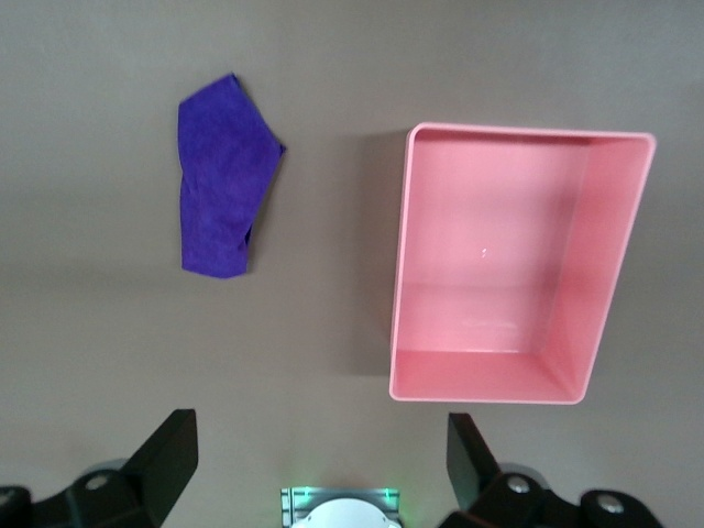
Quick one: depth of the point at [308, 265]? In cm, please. 55.9
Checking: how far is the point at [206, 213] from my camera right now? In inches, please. 19.7
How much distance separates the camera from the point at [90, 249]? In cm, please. 54.8
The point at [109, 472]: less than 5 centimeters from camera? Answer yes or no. No.
